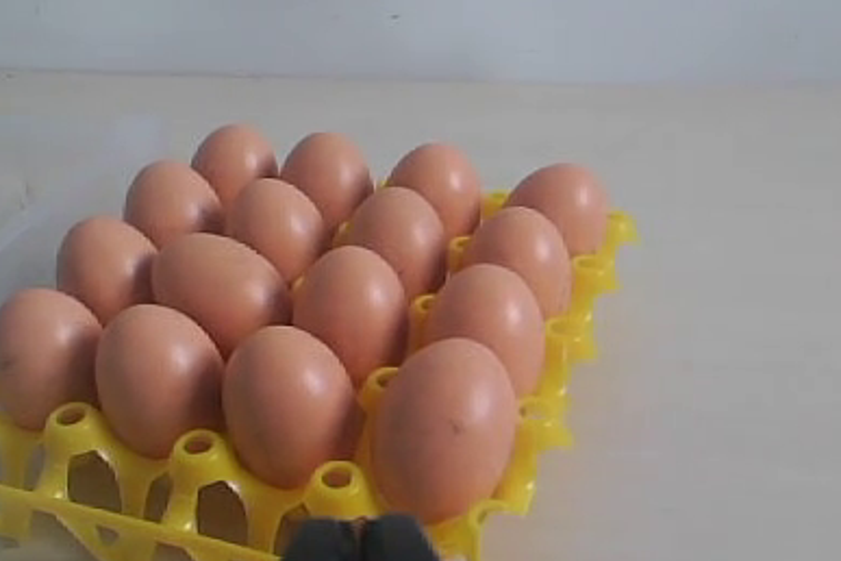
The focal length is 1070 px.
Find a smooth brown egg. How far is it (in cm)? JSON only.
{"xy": [168, 201], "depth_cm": 43.8}
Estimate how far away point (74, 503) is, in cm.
35.3
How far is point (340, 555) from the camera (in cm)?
10.5
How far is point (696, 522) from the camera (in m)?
0.362
